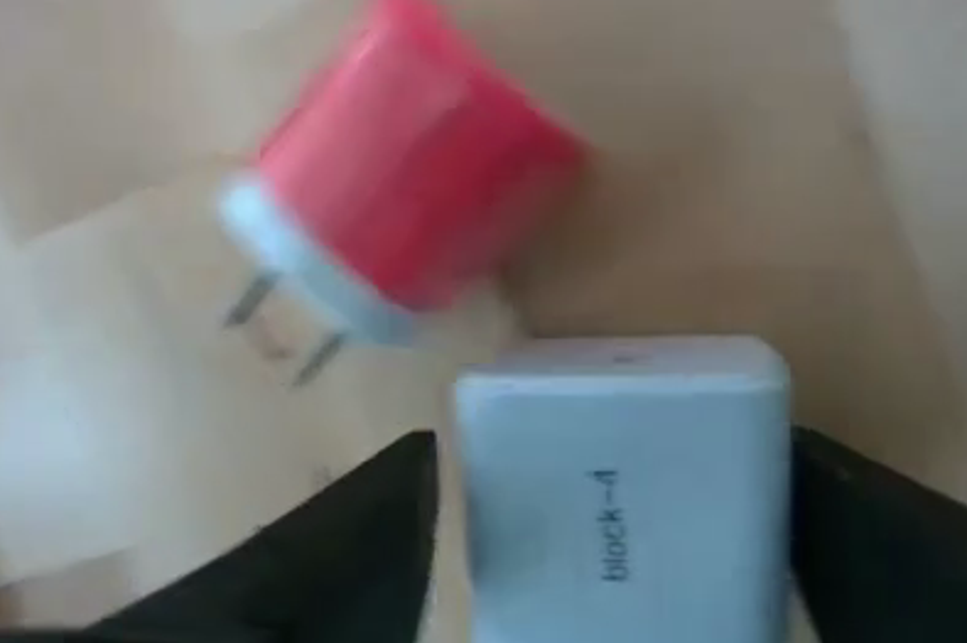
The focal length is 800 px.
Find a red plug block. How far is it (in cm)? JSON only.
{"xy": [393, 153], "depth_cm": 8.4}
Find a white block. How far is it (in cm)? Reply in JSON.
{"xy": [624, 536], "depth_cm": 8.6}
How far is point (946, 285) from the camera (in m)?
0.10
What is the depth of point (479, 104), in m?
0.08
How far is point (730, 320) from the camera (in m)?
0.11
